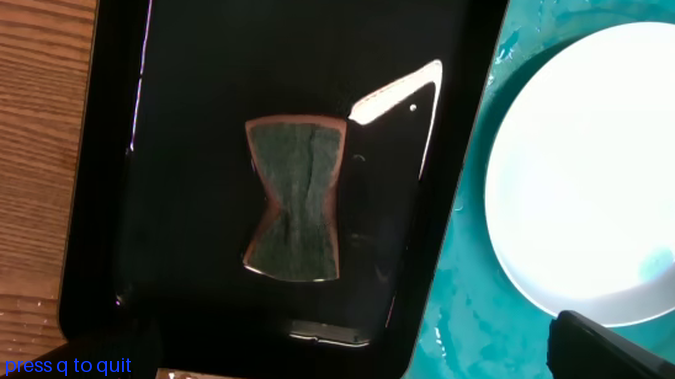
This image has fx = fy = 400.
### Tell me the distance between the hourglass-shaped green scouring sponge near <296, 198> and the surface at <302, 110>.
5.2 cm.

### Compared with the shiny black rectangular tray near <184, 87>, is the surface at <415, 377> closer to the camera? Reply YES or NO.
NO.

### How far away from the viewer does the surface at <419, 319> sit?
22.4 cm.

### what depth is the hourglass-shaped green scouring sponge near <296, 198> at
21.8 cm.

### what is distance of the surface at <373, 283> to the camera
25.5 cm.

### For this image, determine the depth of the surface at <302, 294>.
25.3 cm.

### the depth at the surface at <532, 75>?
23.7 cm.

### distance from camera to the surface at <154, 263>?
24.3 cm.

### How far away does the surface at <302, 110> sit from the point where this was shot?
23.1 cm.

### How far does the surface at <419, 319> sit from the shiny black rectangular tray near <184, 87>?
18.4 cm.

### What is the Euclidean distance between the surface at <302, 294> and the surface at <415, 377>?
9.9 cm.

